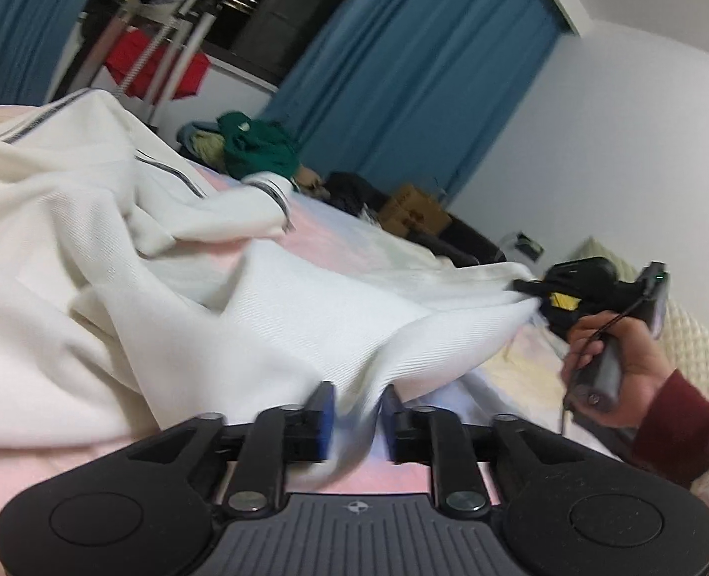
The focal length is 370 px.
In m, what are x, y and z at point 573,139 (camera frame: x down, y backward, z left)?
(-0.914, -1.882, -1.324)

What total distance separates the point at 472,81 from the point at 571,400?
2277 mm

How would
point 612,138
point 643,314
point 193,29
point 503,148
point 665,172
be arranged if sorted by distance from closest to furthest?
point 643,314 → point 193,29 → point 665,172 → point 612,138 → point 503,148

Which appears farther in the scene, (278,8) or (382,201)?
(382,201)

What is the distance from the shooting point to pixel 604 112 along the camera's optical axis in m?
1.723

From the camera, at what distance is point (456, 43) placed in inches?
70.91

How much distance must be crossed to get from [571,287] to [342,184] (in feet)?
4.695

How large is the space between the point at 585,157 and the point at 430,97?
98.2 cm

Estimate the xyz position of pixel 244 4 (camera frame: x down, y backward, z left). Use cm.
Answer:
(-148.5, -149.2, 56.9)

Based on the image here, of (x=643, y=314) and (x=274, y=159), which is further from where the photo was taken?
(x=274, y=159)

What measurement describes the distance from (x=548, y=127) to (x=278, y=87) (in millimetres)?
1650

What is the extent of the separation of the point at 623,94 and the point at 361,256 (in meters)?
2.198

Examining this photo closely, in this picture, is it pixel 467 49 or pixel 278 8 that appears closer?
pixel 278 8

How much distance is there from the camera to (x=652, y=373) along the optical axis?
0.831 ft

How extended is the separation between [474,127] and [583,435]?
2.141 m

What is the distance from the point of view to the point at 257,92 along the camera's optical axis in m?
1.625

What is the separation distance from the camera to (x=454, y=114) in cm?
211.8

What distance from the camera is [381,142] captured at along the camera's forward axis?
2.026 m

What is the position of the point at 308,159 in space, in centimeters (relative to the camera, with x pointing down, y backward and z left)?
(-67.6, -190.1, 23.9)

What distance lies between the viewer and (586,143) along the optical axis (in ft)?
5.954

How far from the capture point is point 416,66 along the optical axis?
1832 millimetres

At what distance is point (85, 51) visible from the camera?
2.041 feet

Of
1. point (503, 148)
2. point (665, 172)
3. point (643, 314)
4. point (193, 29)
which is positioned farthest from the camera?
point (503, 148)
